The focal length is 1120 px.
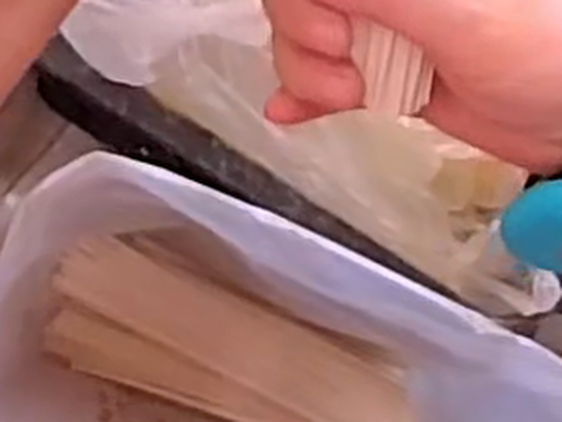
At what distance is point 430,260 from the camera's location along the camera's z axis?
0.568 meters

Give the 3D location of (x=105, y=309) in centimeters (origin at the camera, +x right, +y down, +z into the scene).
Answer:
(-11.0, 6.2, 71.3)

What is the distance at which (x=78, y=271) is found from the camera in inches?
28.08

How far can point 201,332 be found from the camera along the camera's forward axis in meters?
0.720

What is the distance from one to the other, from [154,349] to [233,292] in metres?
0.067

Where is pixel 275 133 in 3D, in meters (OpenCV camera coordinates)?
(-0.002, -0.037, 0.536)

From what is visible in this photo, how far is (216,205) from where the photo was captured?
0.471 meters

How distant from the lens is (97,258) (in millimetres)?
714

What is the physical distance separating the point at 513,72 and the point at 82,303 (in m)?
0.462

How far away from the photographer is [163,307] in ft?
2.362

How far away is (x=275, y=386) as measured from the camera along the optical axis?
0.716m

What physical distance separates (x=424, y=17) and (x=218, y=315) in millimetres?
453

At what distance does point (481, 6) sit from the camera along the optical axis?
0.985 feet

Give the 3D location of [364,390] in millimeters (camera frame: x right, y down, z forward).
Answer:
(54, 116, 720)

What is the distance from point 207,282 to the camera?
2.430ft

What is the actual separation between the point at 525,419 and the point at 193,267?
25.1 cm

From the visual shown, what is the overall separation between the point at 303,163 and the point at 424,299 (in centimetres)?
10.3
